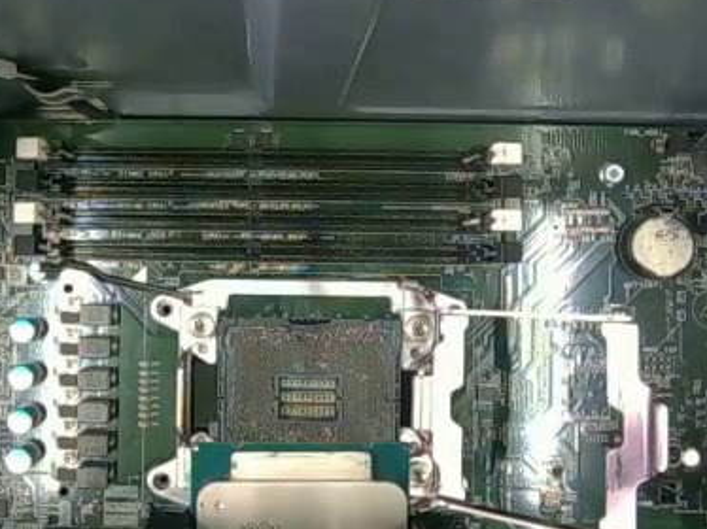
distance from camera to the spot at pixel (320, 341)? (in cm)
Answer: 24.4 cm
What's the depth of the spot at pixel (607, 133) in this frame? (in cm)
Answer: 26.1 cm
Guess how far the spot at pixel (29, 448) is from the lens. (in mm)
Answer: 231 mm
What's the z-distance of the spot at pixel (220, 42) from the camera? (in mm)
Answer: 179 mm
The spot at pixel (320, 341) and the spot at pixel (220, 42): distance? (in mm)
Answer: 104 mm
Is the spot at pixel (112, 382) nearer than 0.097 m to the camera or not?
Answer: nope
